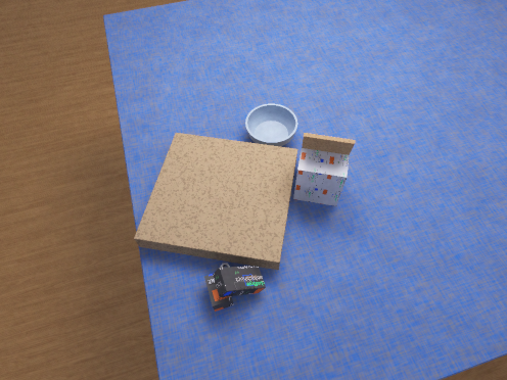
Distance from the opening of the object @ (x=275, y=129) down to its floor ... 3.4 centimeters
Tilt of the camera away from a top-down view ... 33°
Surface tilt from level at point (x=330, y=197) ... 90°
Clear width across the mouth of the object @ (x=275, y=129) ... 10.3 centimeters
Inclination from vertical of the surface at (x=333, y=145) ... 17°
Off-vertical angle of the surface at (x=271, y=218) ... 90°
